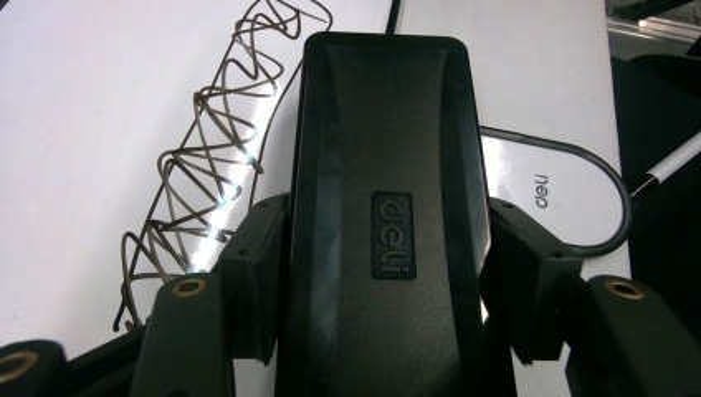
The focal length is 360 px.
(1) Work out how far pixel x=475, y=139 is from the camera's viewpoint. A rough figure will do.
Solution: 9cm
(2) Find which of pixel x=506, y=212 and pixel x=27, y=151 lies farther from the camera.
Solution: pixel x=27, y=151
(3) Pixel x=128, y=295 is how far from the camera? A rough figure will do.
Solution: 10cm
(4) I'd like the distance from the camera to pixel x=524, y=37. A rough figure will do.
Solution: 16cm
